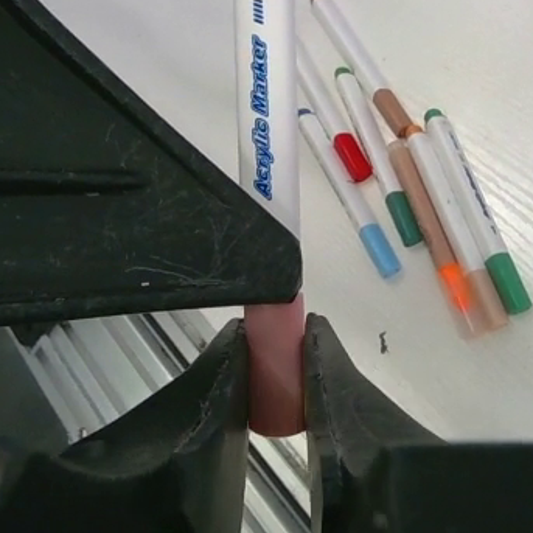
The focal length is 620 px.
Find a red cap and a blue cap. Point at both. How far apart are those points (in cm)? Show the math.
Red cap: at (348, 149), depth ≈ 36.7 cm
Blue cap: at (376, 243), depth ≈ 34.4 cm
Difference in the image plane ≈ 5.8 cm
Depth difference = 36.7 − 34.4 = 2.3 cm
Total distance = √(difference in the image plane² + depth difference²) = √(5.8² + 2.3²) = 6.2 cm
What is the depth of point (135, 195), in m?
0.11
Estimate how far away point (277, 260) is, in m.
0.12
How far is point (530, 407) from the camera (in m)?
0.29
